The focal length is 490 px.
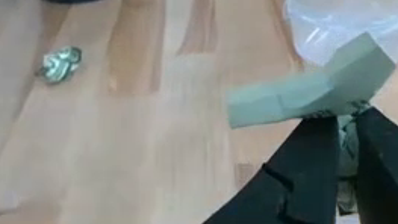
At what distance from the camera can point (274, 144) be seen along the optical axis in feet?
0.96

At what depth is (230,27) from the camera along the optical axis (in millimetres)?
413

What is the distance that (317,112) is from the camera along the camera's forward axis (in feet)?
0.33

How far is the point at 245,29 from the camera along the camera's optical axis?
1.338 feet

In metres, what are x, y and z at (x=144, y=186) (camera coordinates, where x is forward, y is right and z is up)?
(0.280, -0.027, -0.039)

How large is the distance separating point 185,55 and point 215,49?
0.02 meters

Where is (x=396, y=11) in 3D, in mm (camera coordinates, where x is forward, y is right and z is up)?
(407, 174, 88)

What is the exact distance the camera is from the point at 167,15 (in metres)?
0.44

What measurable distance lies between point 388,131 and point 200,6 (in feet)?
1.24

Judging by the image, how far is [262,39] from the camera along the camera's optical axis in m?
0.39

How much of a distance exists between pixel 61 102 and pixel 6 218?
97 mm

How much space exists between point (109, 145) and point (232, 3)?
0.20m

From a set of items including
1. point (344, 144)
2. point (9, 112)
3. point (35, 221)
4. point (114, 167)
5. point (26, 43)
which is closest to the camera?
point (344, 144)

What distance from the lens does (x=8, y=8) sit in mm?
488

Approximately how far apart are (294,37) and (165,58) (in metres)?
0.10

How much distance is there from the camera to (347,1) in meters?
0.41

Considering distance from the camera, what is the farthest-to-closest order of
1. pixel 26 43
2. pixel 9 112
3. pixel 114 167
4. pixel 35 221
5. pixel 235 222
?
pixel 26 43 → pixel 9 112 → pixel 114 167 → pixel 35 221 → pixel 235 222

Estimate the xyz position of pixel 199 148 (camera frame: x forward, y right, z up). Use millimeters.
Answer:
(297, 1, -21)

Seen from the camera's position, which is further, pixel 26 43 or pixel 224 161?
pixel 26 43

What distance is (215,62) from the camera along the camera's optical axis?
0.37 m

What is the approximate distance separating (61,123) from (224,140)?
105 millimetres

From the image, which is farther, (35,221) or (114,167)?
(114,167)
